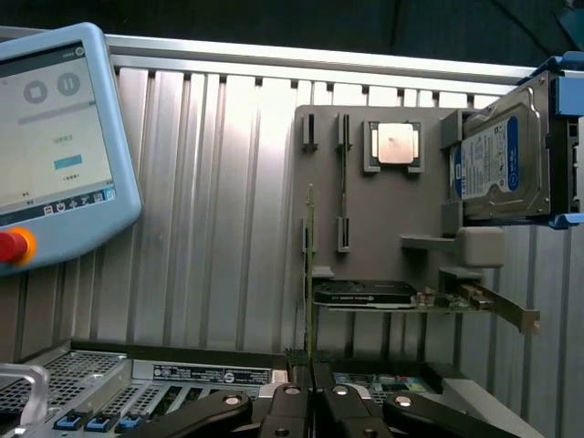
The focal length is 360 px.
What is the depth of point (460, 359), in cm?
39.8
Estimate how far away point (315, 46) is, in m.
1.243
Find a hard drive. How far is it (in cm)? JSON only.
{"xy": [497, 159], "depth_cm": 29.6}
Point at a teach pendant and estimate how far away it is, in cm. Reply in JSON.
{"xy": [55, 137], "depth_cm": 35.7}
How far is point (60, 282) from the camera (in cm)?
38.9
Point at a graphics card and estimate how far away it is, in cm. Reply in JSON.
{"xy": [365, 293], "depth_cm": 31.2}
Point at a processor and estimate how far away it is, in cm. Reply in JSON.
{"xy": [395, 144], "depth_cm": 37.5}
